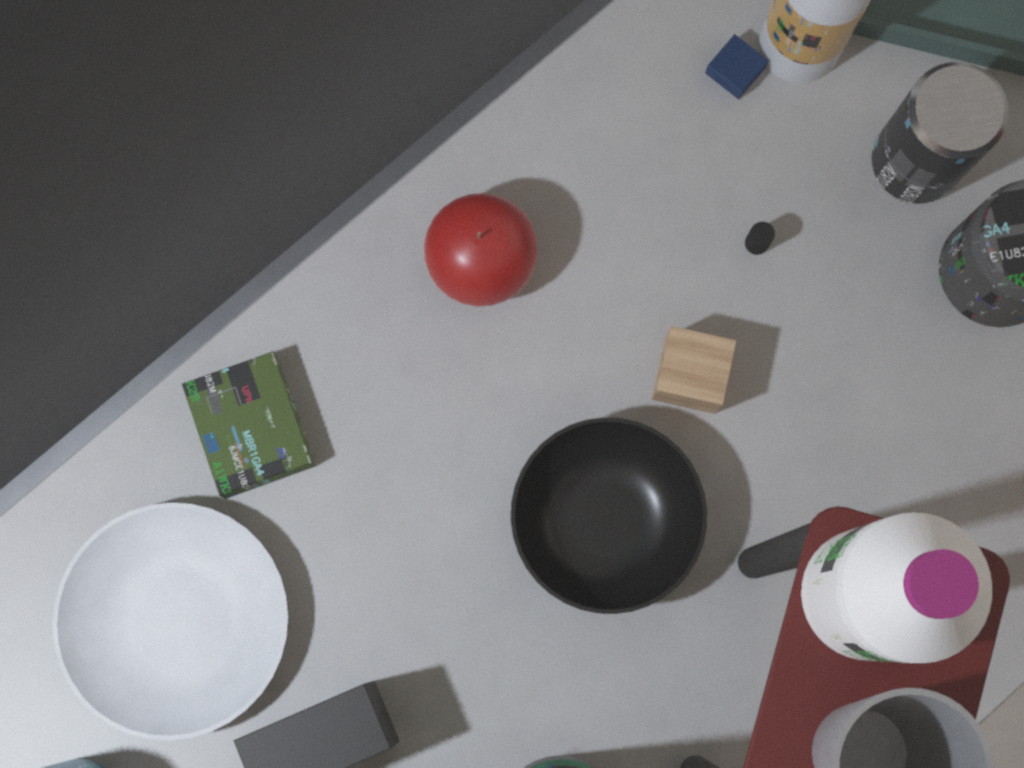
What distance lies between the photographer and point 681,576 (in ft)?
3.66

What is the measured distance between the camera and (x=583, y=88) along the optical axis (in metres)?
1.22

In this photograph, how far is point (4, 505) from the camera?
69.70 inches

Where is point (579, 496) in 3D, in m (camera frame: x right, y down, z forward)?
(0.047, 0.079, 1.165)

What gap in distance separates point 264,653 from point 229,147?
1.643 ft

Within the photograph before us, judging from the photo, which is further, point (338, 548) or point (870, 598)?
point (338, 548)

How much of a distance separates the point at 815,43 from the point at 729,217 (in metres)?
0.14

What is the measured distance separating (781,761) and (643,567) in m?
0.30

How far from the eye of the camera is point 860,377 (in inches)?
46.53

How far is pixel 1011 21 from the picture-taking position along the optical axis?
121.9cm

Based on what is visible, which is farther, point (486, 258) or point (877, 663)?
point (486, 258)

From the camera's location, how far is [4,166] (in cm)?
116.1

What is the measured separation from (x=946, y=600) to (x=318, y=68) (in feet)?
2.90

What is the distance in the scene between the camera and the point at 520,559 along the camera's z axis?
1.16 meters

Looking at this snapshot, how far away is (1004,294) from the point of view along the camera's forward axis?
3.600 feet

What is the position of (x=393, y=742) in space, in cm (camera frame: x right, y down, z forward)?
(-7.8, 23.7, 109.5)

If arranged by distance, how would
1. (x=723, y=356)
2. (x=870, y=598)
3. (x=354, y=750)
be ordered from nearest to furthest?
(x=870, y=598), (x=354, y=750), (x=723, y=356)
